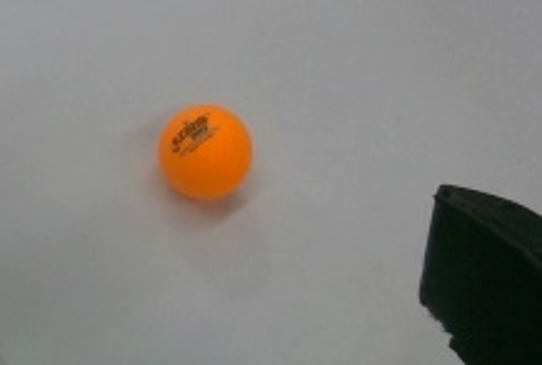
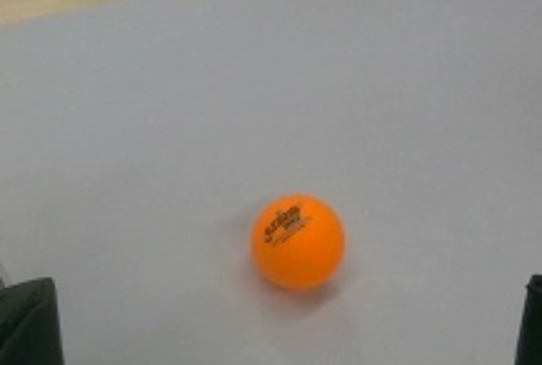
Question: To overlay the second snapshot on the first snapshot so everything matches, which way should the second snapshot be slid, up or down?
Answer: up

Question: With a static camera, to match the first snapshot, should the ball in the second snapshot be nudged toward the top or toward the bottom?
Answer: toward the top

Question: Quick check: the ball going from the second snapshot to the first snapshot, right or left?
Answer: left

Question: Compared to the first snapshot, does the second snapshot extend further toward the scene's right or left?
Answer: left

